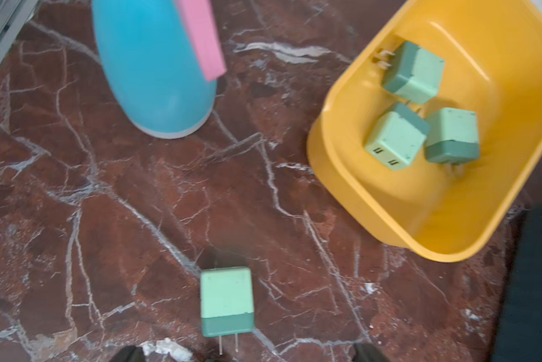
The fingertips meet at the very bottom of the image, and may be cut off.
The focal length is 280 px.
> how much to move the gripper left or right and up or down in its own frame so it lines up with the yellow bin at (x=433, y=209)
right 7.2 inches and down 1.9 inches
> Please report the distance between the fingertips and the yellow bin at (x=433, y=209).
10.3 inches
